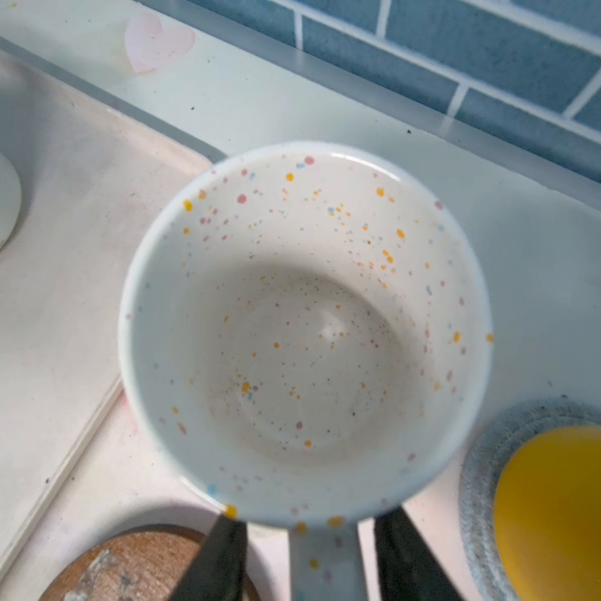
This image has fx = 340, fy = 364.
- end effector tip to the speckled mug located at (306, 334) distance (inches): 3.3
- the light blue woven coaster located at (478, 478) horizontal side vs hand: right
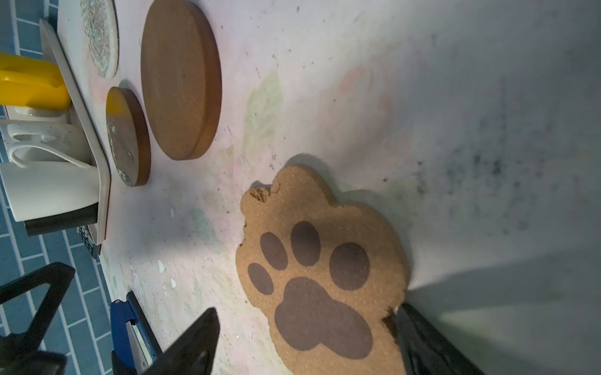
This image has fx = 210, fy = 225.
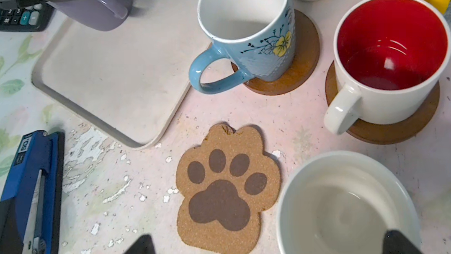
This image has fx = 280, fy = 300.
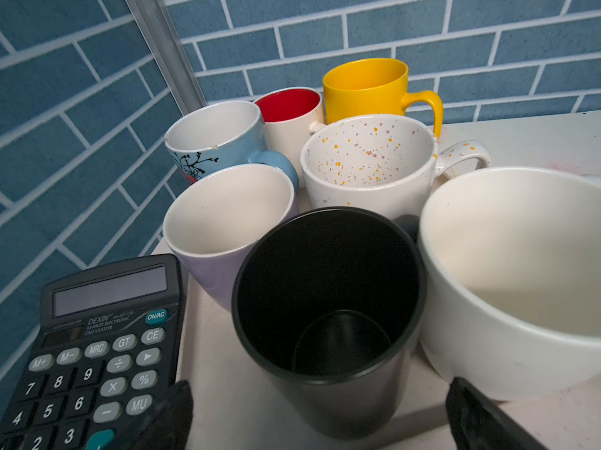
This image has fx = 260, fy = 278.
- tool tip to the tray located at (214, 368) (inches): 4.8
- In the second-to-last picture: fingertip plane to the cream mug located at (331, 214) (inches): 4.8
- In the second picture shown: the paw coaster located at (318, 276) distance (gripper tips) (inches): 0.9
